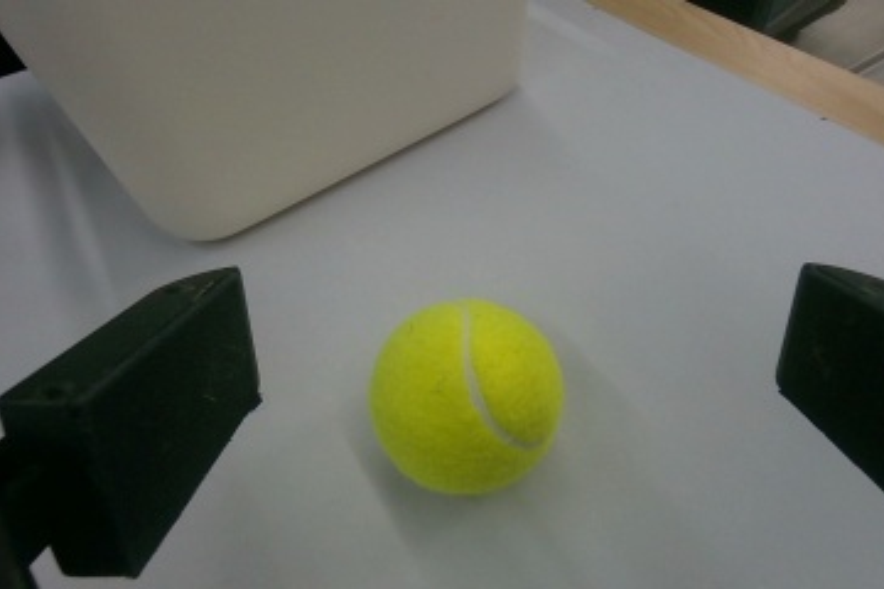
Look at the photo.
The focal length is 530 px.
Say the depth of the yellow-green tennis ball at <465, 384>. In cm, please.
~15.7 cm
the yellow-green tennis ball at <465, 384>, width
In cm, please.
~6.1 cm
